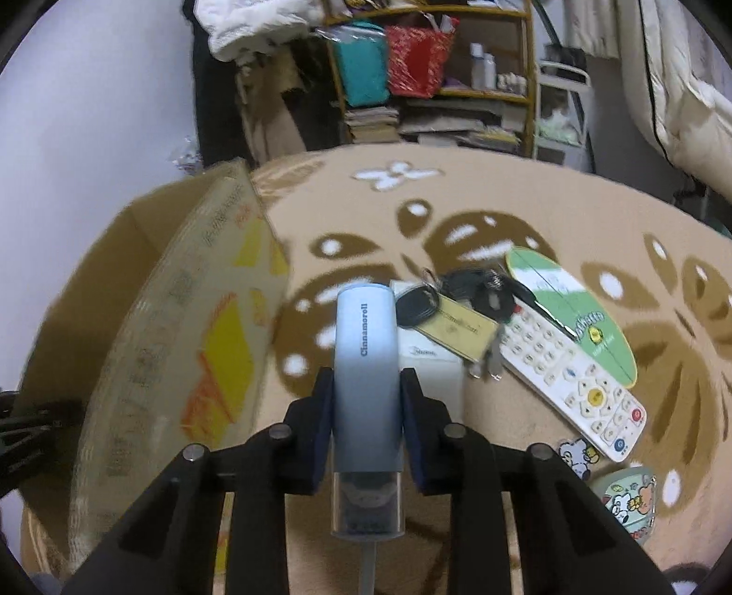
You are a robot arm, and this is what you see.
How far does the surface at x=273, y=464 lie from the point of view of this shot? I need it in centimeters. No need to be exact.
Roughly 6 cm from the viewpoint.
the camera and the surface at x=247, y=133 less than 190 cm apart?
yes
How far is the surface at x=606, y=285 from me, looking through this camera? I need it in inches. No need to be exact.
It's 7 in away.
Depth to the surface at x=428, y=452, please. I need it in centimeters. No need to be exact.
Maybe 7 cm.
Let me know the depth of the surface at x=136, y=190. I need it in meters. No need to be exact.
The depth is 0.77 m.
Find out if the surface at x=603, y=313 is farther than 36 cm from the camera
no
